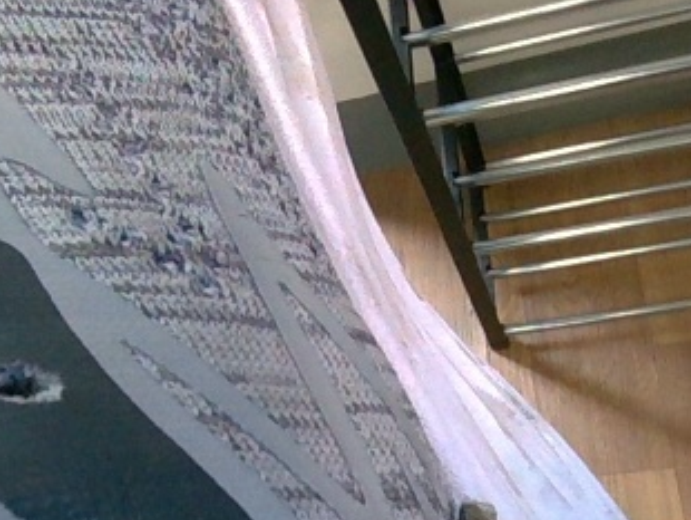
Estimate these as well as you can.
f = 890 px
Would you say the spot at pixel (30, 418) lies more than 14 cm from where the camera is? Nope
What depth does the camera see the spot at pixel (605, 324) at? 73.4 cm
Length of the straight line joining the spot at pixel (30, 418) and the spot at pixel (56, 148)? 3.2 cm
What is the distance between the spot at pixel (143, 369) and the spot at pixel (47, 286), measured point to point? 1.1 cm
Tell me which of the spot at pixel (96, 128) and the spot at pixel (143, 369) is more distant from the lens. The spot at pixel (96, 128)
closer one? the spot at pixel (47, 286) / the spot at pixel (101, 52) The spot at pixel (47, 286)
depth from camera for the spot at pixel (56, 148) 8.7 cm
